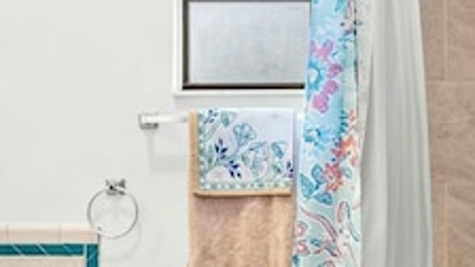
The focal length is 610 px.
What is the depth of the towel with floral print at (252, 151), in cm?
182.1
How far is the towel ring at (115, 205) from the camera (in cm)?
192.5
